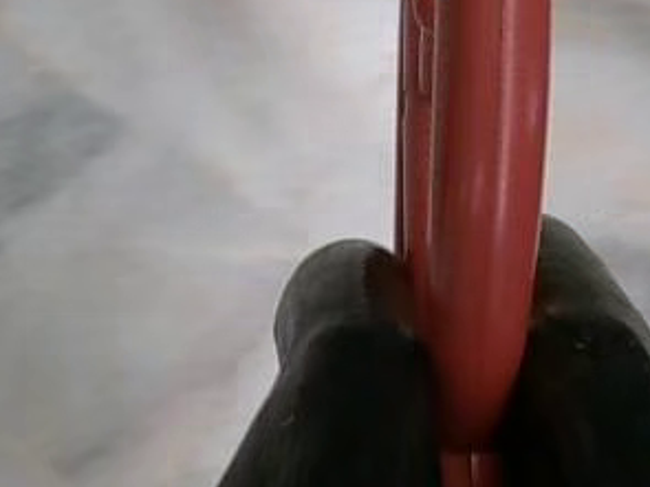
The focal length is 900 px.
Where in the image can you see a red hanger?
[472, 122]

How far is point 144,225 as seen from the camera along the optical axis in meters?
0.660

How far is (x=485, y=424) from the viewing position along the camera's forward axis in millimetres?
66

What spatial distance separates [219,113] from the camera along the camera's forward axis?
2.226ft

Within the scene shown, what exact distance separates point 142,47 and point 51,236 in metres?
0.158

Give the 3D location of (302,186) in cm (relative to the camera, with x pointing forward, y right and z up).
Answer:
(67.5, -1.6, 4.1)

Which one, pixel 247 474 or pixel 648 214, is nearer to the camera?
pixel 247 474

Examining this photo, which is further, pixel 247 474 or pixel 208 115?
pixel 208 115

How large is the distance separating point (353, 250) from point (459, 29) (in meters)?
0.025

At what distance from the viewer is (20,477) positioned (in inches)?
24.64

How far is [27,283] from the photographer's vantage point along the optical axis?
25.43 inches

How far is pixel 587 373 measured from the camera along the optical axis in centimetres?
6.3

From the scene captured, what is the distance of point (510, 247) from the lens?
0.065 m

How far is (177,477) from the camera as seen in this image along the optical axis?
63.5cm

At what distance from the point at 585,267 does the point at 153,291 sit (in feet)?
1.954

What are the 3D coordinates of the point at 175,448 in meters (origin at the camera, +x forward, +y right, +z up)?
(0.638, -0.108, -0.149)

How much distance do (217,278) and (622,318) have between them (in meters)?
0.598
